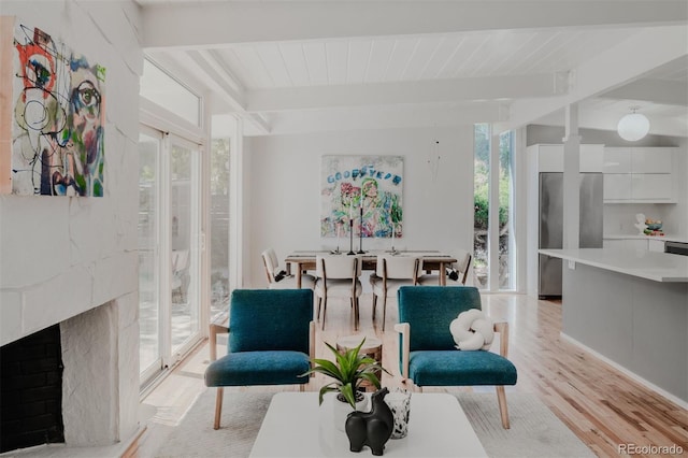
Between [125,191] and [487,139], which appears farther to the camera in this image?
[487,139]

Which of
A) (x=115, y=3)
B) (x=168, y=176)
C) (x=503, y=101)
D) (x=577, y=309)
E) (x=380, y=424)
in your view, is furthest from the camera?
(x=503, y=101)

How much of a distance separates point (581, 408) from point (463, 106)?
185 inches

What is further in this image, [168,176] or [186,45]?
[168,176]

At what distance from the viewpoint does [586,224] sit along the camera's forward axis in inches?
269

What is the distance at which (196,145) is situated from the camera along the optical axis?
14.6 ft

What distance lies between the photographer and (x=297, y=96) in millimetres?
5086

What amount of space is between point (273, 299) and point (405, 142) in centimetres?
472

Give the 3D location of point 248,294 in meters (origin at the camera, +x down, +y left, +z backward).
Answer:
(0.43, 0.64, -3.29)

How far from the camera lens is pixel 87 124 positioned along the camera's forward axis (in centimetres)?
217

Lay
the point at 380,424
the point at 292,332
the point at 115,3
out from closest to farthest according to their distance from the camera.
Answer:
the point at 380,424
the point at 115,3
the point at 292,332

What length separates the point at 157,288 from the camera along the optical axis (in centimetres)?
378

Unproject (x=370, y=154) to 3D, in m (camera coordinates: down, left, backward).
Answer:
(-1.13, -0.40, -7.42)

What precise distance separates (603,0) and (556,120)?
14.3 feet

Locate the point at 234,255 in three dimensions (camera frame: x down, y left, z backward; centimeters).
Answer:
(35, 145, -655)

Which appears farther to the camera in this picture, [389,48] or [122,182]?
[389,48]

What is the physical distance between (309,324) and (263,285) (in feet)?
14.2

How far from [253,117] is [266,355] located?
3928 mm

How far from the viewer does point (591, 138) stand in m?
7.34

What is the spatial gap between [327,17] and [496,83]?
2728 millimetres

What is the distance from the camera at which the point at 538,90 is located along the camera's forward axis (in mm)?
4984

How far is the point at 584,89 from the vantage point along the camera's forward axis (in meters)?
4.69

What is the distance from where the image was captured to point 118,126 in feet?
8.45
